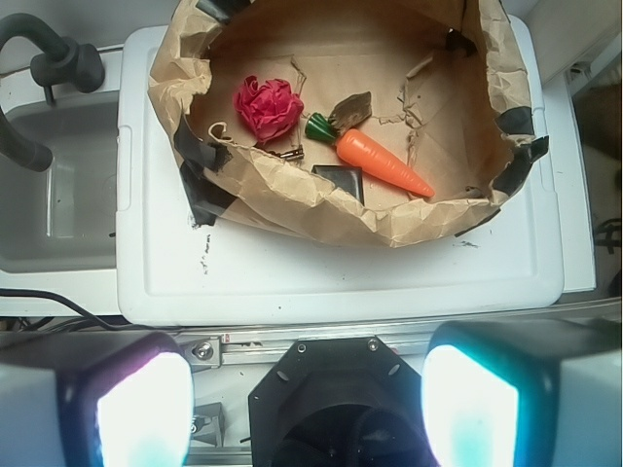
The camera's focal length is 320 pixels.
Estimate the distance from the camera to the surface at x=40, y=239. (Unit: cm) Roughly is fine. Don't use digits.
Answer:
Thirty centimetres.
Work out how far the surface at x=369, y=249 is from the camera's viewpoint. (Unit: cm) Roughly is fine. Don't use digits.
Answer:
Twenty-nine centimetres.
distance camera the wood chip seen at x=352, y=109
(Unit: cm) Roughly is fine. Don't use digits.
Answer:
Twenty-eight centimetres.
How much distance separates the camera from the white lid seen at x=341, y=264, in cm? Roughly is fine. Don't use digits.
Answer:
Twenty-nine centimetres.
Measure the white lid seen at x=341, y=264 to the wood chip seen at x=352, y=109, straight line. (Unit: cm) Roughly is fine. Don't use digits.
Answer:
Fourteen centimetres.
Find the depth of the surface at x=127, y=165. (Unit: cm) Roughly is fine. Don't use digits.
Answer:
Thirty centimetres.
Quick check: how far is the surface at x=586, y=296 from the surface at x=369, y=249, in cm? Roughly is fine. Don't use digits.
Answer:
Twenty-two centimetres.
